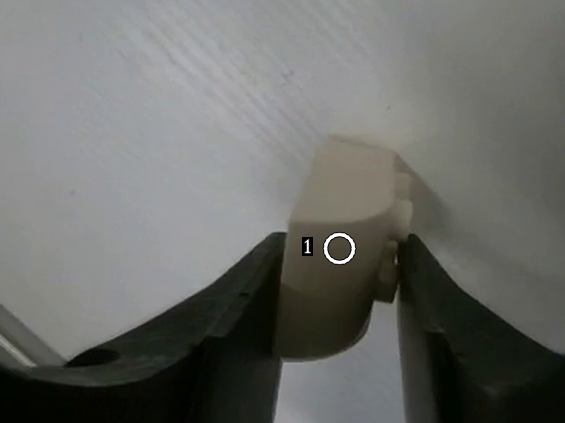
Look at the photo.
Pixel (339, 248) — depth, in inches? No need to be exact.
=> 5
